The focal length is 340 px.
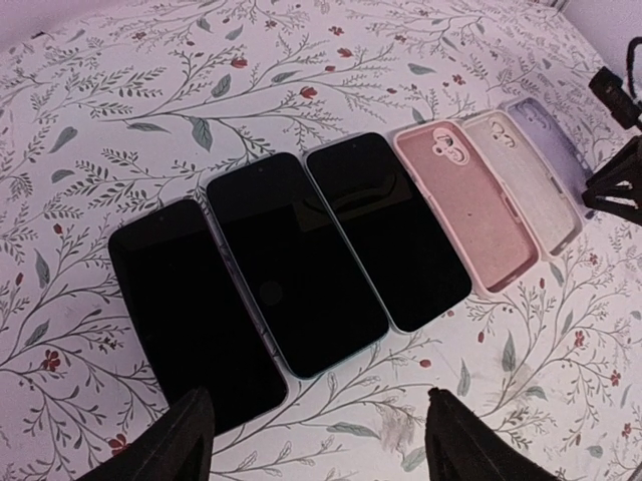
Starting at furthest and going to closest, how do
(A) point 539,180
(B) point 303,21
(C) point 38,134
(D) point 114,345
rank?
1. (B) point 303,21
2. (A) point 539,180
3. (C) point 38,134
4. (D) point 114,345

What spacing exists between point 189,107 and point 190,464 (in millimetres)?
261

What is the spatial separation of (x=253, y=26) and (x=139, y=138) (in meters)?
0.175

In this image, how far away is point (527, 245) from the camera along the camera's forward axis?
25.5 cm

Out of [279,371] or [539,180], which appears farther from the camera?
[539,180]

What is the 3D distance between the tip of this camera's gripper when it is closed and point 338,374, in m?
0.114

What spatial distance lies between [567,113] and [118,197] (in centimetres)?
50.7

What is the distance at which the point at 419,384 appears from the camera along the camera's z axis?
0.673ft

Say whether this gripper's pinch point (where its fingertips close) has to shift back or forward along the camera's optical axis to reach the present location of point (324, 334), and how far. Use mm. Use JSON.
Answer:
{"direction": "forward", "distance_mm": 109}

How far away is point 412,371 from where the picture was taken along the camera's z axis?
0.208 m

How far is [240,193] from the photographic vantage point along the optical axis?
0.741ft

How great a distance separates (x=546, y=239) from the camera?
263 mm

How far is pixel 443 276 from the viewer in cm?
22.7

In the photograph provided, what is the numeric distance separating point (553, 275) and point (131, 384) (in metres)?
0.337

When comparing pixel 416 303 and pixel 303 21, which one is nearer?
pixel 416 303

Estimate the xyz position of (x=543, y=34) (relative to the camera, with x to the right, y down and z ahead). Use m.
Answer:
(0.388, -0.347, 0.430)

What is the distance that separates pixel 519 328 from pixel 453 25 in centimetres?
38.0

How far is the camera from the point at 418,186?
0.259 meters

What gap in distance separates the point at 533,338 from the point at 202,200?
0.275m

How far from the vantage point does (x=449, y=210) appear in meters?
0.256

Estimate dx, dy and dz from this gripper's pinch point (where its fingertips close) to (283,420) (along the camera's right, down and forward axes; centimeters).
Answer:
(-2.1, 6.0, 9.2)

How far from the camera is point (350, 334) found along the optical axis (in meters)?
0.205

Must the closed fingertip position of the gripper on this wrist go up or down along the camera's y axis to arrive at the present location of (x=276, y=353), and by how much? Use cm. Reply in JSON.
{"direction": "down", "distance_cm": 1.9}

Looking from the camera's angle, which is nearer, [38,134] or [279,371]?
[279,371]

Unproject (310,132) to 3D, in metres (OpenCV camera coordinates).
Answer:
(-0.006, -0.082, 0.265)

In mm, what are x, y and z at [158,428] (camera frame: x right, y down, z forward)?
(-38, 46, 67)

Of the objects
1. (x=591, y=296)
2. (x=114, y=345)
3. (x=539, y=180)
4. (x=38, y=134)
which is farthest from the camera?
(x=539, y=180)
